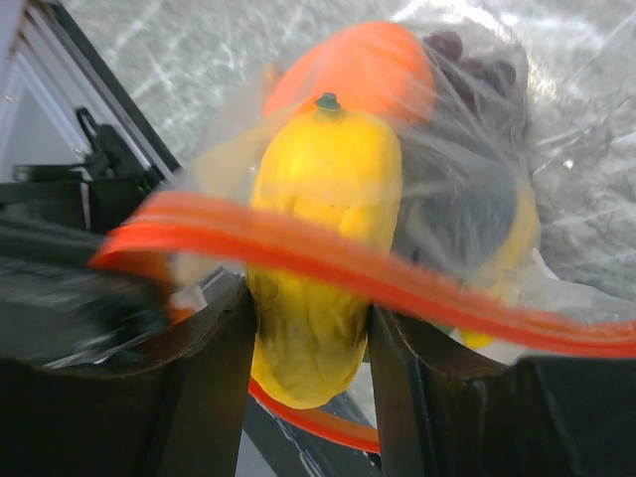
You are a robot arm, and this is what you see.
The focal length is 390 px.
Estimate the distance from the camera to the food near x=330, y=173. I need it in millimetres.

96 mm

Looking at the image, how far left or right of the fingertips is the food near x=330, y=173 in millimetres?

Right 7 mm

